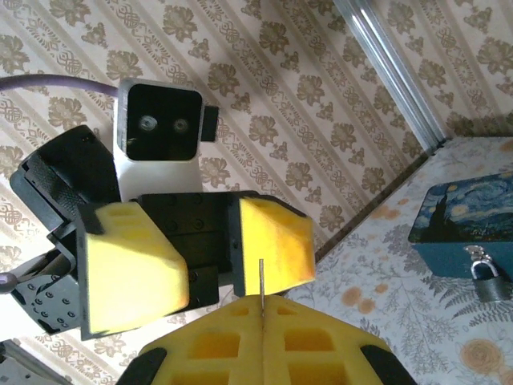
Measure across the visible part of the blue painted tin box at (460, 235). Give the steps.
Real span: about 14.2 cm
Endpoints: (460, 180), (460, 277)
Span in pixels = 277 - 180 = 97 px
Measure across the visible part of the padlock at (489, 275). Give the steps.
Real span: about 5.0 cm
Endpoints: (485, 259), (496, 301)
Span in pixels = sqrt((496 - 485)^2 + (301 - 259)^2) = 43 px
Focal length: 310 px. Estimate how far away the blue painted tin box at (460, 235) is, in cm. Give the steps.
Distance from the camera = focal length * real span / span in pixels = 310 * 14.2 / 97 = 45.4 cm
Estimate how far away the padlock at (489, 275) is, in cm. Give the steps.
Distance from the camera = focal length * real span / span in pixels = 310 * 5.0 / 43 = 36.0 cm
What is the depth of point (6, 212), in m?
0.599
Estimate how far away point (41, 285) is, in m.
0.244
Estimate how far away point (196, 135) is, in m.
0.184
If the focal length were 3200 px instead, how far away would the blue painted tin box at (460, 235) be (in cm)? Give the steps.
Distance from the camera = focal length * real span / span in pixels = 3200 * 14.2 / 97 = 468.5 cm
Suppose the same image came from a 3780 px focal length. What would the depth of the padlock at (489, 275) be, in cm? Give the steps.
Distance from the camera = focal length * real span / span in pixels = 3780 * 5.0 / 43 = 439.5 cm
